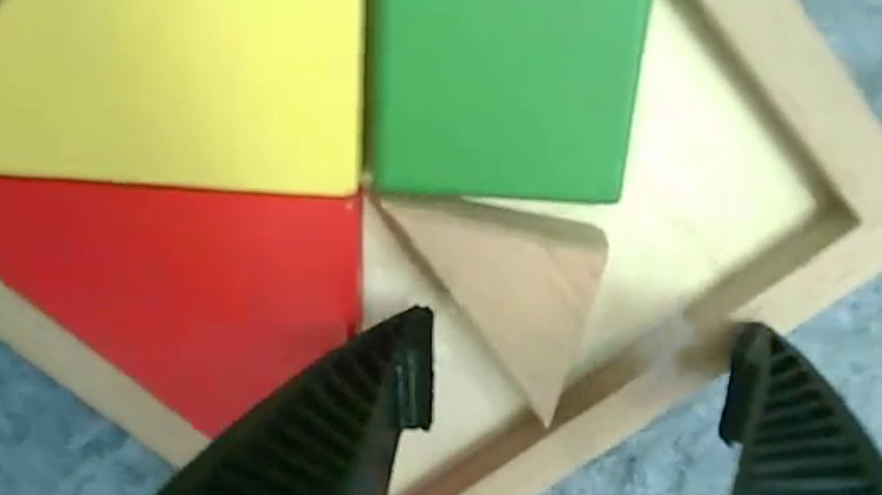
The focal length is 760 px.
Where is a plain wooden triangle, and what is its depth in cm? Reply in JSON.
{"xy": [506, 281], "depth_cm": 11.5}
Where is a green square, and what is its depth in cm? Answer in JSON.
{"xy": [506, 62], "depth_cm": 10.2}
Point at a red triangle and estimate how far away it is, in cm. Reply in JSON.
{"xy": [141, 274], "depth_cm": 11.7}
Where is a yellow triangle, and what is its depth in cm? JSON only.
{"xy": [194, 39], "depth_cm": 10.2}
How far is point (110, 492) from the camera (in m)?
0.14
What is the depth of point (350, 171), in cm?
10.9
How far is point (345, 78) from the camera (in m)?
0.10
